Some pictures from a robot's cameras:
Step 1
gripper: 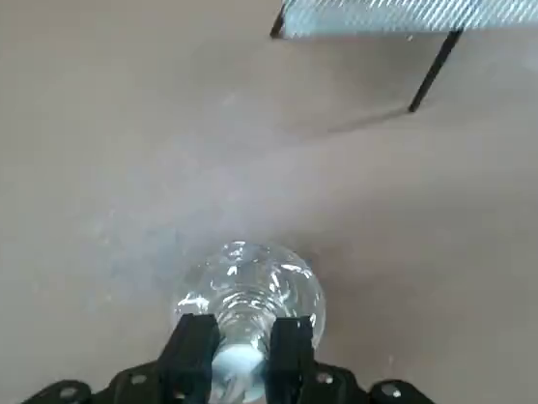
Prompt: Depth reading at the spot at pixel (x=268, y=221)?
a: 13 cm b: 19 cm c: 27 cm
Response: c: 27 cm

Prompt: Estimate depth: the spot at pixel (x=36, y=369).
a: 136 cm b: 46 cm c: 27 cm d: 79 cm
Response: c: 27 cm

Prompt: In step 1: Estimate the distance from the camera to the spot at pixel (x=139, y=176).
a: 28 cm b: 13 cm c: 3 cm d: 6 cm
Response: a: 28 cm

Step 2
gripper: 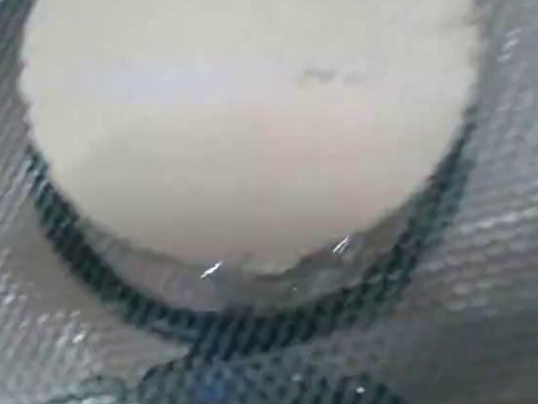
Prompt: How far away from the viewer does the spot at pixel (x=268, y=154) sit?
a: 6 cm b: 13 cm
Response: a: 6 cm

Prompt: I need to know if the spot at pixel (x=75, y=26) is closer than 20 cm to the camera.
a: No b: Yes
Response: b: Yes

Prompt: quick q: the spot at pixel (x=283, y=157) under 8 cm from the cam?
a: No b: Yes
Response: b: Yes

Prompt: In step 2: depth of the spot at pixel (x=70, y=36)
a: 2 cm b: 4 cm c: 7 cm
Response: c: 7 cm

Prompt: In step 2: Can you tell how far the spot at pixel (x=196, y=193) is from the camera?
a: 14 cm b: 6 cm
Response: b: 6 cm

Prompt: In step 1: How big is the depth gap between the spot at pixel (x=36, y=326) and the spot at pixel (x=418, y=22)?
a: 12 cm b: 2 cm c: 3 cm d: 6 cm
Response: a: 12 cm

